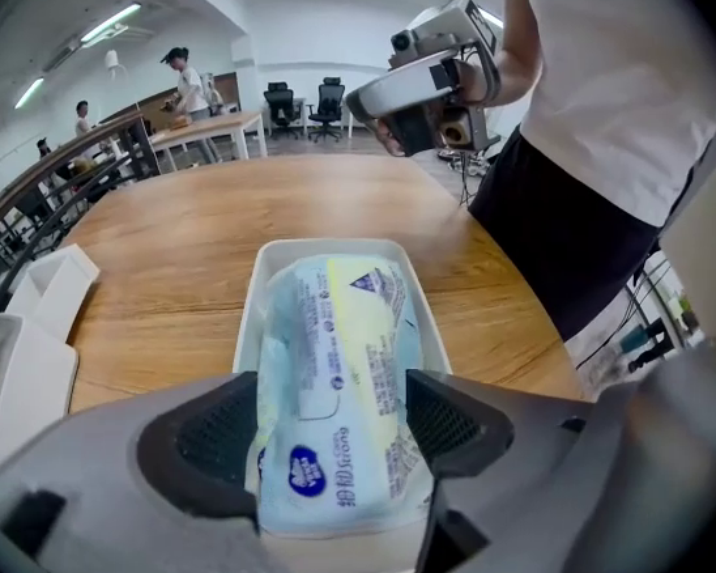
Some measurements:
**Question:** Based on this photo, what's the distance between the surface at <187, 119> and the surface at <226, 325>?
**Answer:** about 220.2 centimetres

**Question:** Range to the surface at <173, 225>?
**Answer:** about 22.9 centimetres

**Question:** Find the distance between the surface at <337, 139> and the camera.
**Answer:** about 294.2 centimetres

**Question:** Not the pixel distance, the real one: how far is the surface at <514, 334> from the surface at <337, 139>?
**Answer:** about 382.9 centimetres

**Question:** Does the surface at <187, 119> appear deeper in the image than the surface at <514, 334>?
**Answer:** yes

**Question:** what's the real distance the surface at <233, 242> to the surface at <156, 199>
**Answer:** about 29.6 centimetres

